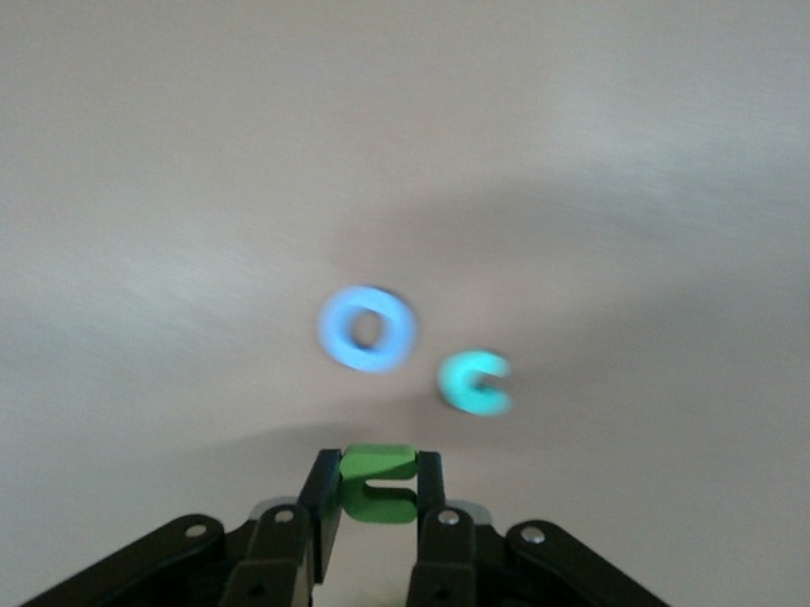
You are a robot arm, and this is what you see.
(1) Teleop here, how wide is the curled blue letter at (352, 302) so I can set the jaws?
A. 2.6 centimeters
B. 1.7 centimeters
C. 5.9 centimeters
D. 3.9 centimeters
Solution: D. 3.9 centimeters
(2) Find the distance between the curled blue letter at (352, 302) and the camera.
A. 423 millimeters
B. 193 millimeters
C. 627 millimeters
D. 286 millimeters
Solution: B. 193 millimeters
